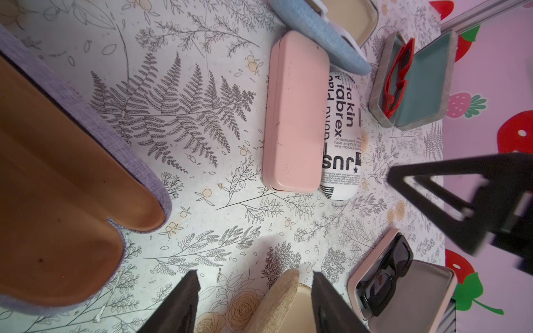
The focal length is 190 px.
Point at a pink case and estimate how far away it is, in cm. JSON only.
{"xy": [298, 73], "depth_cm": 20.4}
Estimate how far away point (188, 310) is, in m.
0.078
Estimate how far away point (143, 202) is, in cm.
12.3
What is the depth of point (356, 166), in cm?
24.2
